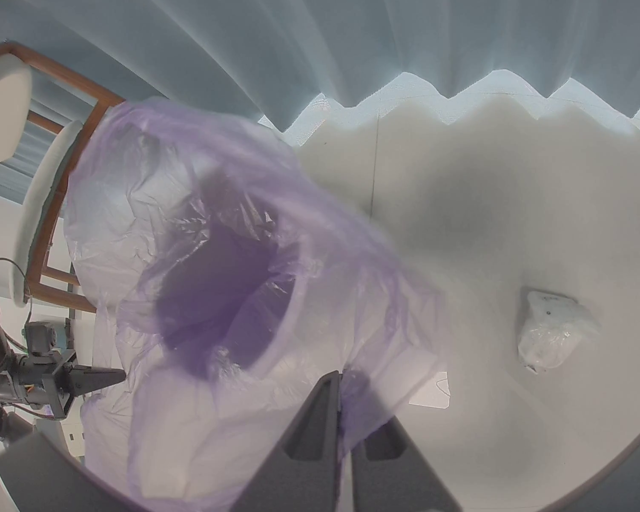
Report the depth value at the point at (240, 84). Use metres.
Approx. 0.377 m
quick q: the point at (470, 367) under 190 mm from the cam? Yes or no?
No
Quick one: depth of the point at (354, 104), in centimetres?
Approx. 40.7 cm
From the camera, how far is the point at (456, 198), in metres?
Approx. 0.314 m
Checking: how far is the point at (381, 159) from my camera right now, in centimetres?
Approx. 39.7 cm
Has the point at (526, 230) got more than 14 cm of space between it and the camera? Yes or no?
Yes
